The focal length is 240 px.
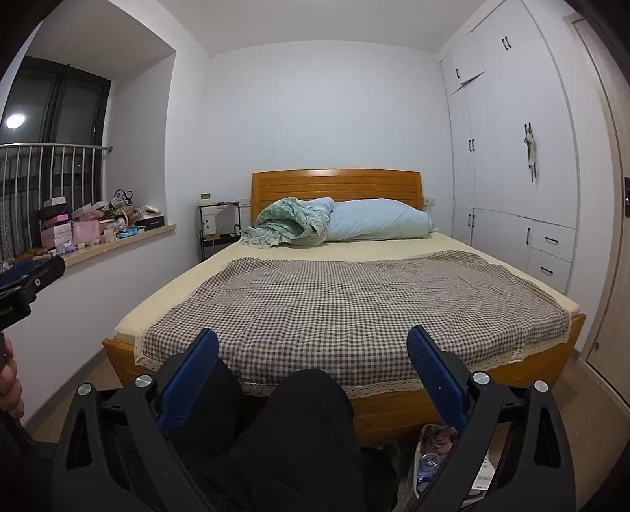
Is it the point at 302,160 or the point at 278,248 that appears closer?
the point at 278,248

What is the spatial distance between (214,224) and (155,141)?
987 millimetres

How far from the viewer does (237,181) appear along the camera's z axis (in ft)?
7.734

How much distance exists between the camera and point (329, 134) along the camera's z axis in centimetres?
223.7

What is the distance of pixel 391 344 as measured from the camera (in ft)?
1.676

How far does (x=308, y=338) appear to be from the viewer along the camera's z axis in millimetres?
552

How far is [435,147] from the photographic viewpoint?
87.19 inches

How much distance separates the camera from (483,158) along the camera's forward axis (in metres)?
1.651

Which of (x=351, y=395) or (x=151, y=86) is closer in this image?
(x=351, y=395)

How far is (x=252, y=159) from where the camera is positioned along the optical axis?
2304 millimetres

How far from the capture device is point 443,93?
202.8cm

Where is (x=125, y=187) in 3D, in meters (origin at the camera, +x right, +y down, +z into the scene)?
(-1.734, -0.682, 1.653)

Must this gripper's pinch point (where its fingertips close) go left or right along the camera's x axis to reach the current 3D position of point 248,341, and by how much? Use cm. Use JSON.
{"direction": "left", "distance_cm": 15.7}

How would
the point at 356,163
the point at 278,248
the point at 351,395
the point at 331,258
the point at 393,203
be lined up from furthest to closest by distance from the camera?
the point at 356,163
the point at 393,203
the point at 278,248
the point at 331,258
the point at 351,395

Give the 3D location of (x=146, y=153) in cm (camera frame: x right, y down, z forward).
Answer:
(-146.0, -94.4, 158.2)

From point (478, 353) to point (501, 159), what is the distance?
1.782 m

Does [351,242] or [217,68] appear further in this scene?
[217,68]

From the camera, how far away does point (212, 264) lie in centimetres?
123.7

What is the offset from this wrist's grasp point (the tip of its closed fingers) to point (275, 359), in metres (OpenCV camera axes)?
(-0.087, 0.181, 0.375)

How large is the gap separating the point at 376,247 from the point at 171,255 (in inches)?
64.47

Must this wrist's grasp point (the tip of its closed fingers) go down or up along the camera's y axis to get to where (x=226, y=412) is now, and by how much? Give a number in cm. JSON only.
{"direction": "down", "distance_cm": 24.4}

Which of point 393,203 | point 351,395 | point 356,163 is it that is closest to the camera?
point 351,395

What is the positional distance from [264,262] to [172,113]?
67.97 inches

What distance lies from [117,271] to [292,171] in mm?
1811

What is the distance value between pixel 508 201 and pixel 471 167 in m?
0.676

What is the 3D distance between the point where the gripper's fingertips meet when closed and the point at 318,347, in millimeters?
419

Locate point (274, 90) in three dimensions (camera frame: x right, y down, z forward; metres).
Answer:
(-0.427, -1.836, 2.110)
